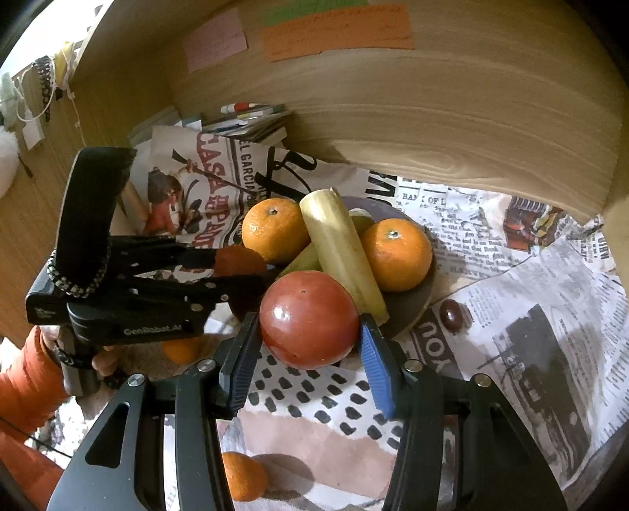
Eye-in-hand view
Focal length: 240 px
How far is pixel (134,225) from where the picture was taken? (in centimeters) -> approx. 35 centimeters
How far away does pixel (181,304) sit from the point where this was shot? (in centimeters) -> approx. 12 centimeters
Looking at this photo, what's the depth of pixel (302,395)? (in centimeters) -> approx. 15 centimeters
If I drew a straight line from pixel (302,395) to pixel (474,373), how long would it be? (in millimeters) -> approx. 131 millimeters
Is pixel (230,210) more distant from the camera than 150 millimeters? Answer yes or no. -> yes
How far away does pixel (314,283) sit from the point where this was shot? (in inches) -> approx. 4 inches
